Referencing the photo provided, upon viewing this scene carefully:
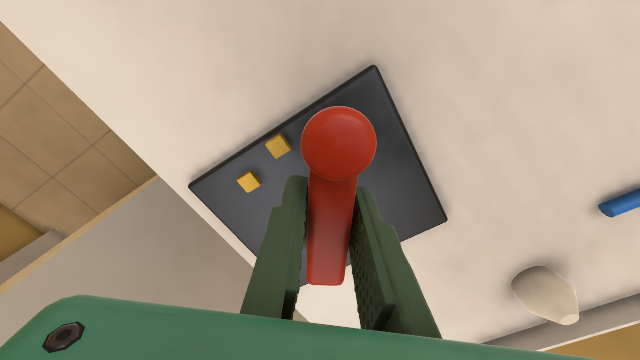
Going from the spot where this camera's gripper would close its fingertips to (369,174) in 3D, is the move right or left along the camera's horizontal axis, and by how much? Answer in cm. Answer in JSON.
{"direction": "right", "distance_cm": 3.0}

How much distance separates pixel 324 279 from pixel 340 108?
0.276 ft

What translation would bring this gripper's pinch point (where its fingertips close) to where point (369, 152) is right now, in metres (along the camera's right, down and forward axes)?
(0.013, -0.013, -0.066)

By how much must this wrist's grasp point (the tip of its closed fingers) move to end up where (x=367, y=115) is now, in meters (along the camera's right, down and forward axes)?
(0.025, -0.043, 0.003)

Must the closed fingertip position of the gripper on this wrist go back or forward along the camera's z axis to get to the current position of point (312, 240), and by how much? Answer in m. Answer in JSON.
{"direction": "back", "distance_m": 0.037}

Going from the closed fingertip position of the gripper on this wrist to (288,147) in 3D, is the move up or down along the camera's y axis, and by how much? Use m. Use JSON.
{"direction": "up", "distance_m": 0.024}

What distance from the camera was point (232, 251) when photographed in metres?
0.65

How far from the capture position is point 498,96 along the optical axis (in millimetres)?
152

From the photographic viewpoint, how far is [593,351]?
1359mm

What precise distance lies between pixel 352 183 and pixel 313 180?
1.6 centimetres

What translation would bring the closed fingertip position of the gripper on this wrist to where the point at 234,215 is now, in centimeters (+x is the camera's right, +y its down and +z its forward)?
(-6.8, 2.3, 3.6)

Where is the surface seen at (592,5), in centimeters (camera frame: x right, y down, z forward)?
(14.8, -9.5, 13.1)

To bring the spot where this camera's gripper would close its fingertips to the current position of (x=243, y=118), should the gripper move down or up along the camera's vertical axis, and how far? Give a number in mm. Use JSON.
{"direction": "up", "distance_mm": 44}

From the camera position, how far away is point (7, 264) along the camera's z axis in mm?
1075

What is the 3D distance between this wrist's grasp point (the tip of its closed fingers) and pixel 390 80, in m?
0.07

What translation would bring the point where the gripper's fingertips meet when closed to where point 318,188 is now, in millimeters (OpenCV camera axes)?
(-4, 0, -49)

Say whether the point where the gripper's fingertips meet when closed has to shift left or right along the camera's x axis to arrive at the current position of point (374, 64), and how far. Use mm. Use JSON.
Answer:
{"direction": "right", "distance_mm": 29}

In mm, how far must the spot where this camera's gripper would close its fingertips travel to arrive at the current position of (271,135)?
48

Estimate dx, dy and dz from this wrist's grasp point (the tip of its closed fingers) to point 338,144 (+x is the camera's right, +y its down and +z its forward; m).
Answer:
(0.002, -0.015, -0.067)

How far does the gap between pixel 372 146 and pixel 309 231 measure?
0.162ft
